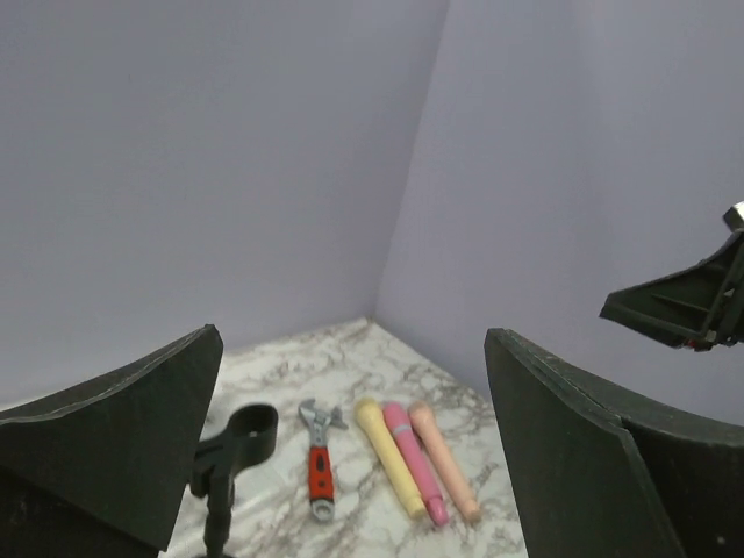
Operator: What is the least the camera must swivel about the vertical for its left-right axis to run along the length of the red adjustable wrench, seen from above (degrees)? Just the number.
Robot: 77
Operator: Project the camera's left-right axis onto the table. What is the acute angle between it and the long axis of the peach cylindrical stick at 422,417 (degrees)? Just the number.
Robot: 69
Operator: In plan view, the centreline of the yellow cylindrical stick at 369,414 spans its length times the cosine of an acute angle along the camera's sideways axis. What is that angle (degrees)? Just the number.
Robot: 64
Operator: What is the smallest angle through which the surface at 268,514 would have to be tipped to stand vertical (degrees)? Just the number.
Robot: 90
